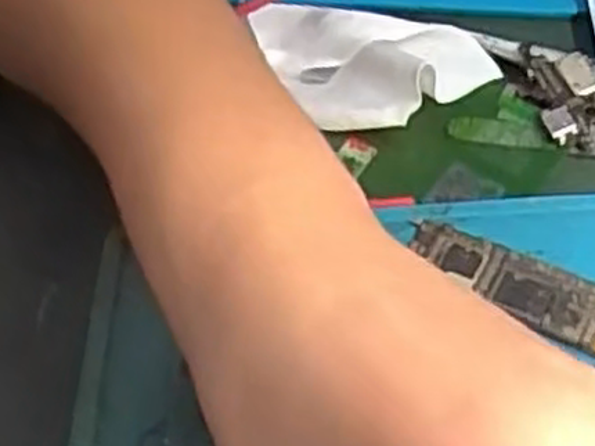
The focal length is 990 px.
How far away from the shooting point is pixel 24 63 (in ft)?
0.967

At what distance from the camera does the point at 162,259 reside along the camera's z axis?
0.707 ft

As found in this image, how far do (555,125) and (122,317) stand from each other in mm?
136

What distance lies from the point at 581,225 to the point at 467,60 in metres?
0.071

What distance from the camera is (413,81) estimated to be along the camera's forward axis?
0.959ft

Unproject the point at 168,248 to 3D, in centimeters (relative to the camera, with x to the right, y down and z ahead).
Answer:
(-2.7, 0.5, 21.4)

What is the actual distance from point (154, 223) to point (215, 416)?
43mm

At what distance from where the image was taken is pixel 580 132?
29.0 centimetres

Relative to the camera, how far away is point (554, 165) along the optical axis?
287mm

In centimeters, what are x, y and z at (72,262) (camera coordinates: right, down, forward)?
(-6.3, 1.1, 29.0)

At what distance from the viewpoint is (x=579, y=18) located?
0.325 metres

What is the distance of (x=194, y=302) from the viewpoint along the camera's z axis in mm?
208

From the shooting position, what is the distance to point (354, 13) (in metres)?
0.322

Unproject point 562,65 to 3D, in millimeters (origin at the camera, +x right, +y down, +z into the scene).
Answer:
(82, -49, 297)

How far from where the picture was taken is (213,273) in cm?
20.3
